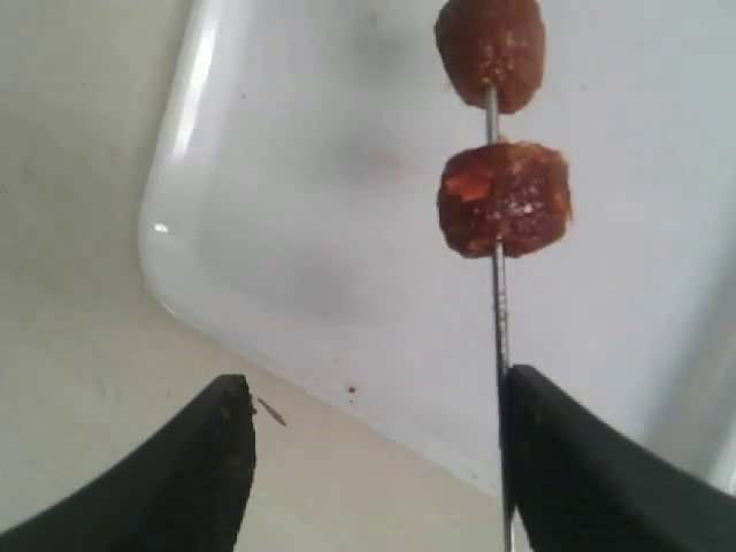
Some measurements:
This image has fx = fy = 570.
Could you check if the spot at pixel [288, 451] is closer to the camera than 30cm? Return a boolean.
True
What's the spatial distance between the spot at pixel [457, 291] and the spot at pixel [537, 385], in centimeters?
6.3cm or so.
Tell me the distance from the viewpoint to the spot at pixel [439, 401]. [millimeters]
Estimated at 168mm.
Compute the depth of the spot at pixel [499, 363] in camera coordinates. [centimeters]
It's roughly 11.5cm from the lens.
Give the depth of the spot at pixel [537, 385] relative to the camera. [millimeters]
Roughly 104mm.
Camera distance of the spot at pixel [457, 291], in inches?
Maybe 6.5in.
